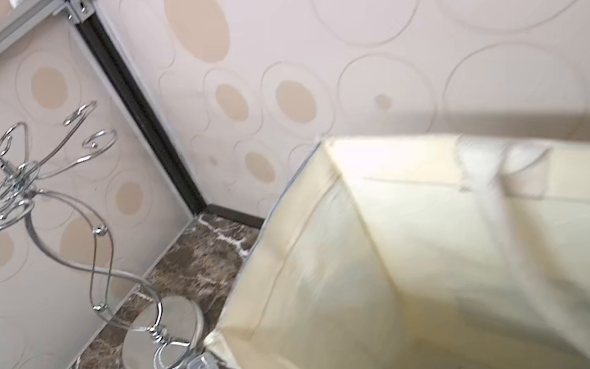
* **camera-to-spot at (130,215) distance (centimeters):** 75.2
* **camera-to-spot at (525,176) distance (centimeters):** 24.3
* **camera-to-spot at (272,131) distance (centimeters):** 60.5
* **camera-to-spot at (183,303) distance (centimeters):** 61.9
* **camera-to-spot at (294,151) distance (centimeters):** 61.1
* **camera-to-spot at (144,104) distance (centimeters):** 72.2
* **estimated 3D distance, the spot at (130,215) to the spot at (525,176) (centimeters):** 66.3
